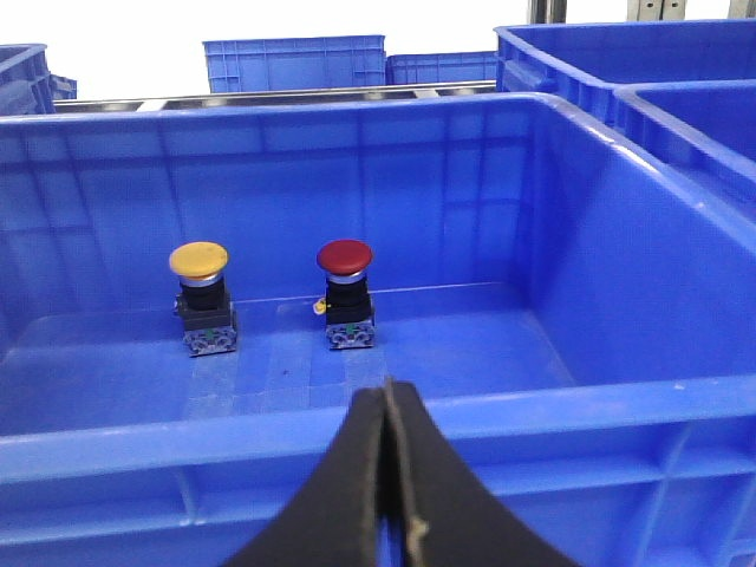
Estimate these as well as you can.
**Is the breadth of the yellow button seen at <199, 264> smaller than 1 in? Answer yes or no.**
no

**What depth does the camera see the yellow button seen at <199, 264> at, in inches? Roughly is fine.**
15 in

